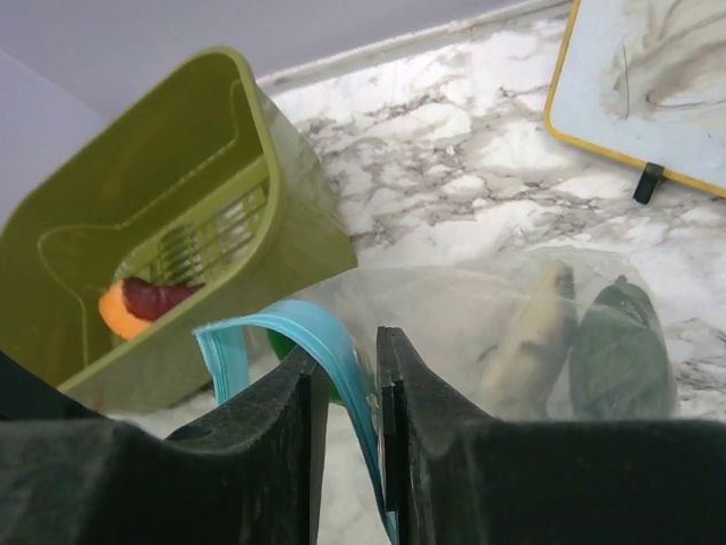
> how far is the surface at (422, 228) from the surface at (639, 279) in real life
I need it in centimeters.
20.4cm
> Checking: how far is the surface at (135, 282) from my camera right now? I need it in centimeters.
60.4cm
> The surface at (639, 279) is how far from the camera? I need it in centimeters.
38.4cm
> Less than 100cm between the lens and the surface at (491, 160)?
yes
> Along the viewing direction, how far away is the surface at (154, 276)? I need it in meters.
0.642m
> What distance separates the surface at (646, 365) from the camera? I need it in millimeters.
349mm
